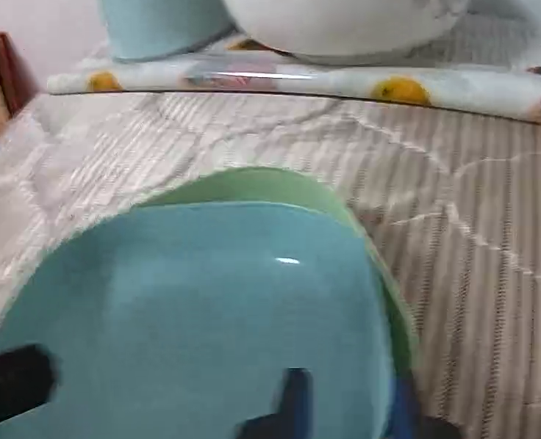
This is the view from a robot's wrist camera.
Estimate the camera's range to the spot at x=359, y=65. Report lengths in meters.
About 0.29 m.
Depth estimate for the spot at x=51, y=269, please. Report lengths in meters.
About 0.18 m.
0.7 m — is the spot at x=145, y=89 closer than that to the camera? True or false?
True.
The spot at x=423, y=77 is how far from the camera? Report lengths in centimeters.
About 26 cm.
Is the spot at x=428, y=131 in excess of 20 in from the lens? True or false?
False.
